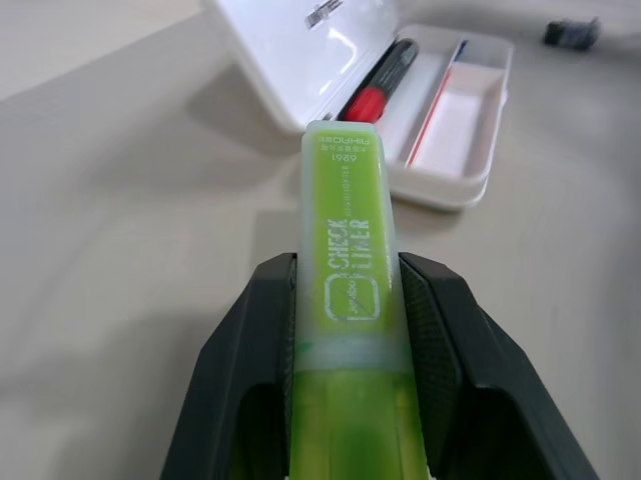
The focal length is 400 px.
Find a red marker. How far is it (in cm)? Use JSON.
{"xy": [368, 107], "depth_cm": 22.3}
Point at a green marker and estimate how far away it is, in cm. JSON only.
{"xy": [355, 415], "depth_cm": 7.1}
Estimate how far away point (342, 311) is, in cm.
8.2
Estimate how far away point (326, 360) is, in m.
0.08
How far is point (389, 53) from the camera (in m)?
0.28
